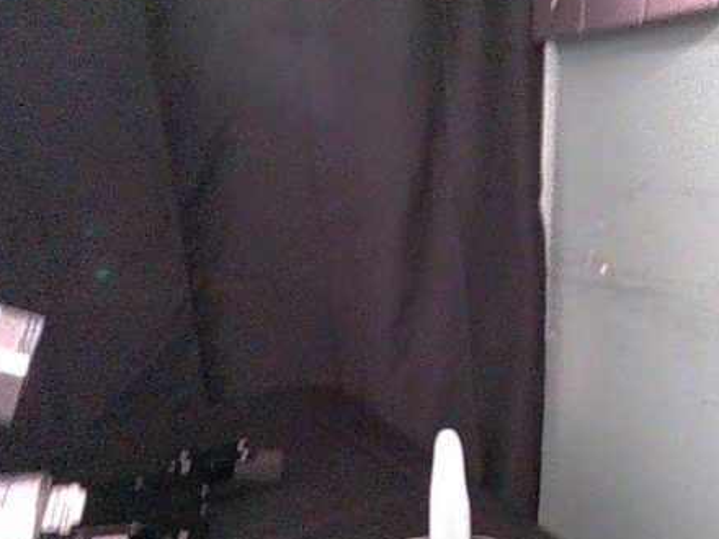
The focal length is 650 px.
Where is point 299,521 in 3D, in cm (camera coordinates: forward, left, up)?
(60.8, 5.7, -24.3)

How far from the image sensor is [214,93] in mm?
829

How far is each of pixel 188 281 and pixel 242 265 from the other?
7.4cm

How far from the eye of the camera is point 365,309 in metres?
0.953

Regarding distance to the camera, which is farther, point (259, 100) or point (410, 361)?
point (410, 361)

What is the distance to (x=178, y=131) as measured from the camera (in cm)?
82.5

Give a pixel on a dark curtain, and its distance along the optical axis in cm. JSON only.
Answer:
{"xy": [343, 169], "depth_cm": 89.8}

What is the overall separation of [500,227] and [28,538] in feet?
2.288

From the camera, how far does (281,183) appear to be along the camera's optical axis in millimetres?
884

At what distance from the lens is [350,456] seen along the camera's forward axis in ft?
2.409

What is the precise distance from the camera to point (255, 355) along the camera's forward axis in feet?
3.073

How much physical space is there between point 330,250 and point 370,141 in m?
0.161

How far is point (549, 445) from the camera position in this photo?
970 millimetres

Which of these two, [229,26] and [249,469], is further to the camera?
[229,26]

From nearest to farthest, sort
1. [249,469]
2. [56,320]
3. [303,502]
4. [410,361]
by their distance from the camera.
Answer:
[249,469] < [303,502] < [56,320] < [410,361]

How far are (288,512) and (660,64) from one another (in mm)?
650

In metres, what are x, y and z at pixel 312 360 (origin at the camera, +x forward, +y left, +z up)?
(0.967, 0.069, -0.137)

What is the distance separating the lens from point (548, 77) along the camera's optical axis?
2.908ft
